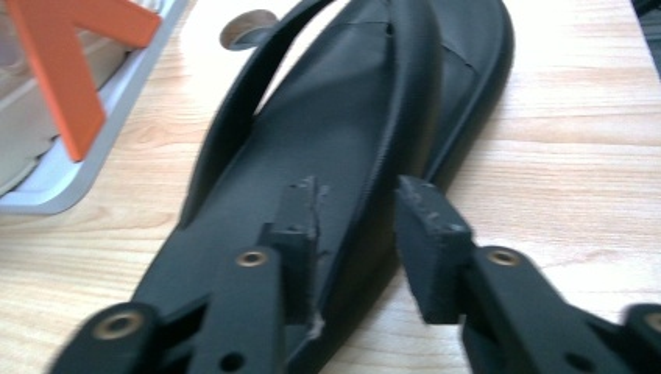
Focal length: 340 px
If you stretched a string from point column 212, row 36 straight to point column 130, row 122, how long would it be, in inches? About 3.8 in
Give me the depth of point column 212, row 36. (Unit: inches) About 10.9 in
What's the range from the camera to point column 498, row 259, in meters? About 0.070 m
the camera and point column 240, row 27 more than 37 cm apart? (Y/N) N
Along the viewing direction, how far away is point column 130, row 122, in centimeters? About 24.4 cm
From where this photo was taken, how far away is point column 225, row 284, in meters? About 0.063 m
